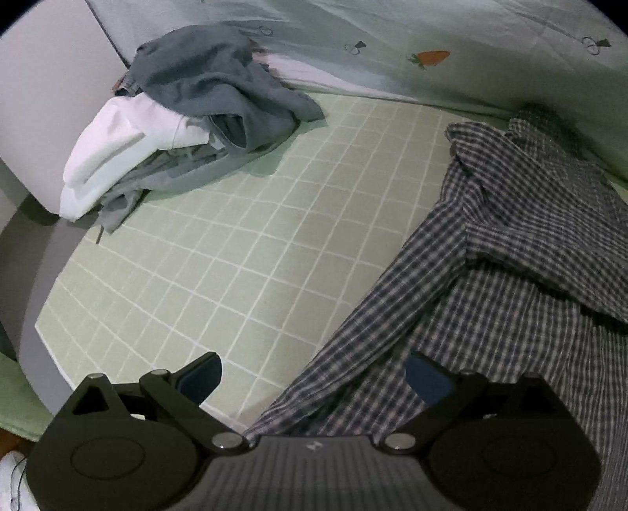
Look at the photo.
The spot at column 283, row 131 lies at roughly 39.6 cm from the camera.
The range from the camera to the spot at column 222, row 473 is 4.6 cm.
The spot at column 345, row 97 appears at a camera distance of 46.3 cm.
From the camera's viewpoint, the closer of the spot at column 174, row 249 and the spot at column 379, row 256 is the spot at column 379, row 256.
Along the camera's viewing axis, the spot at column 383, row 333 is 23.3 cm out.
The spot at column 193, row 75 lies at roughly 34.4 cm from the camera.
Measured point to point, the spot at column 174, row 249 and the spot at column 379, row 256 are 24.9 cm apart.
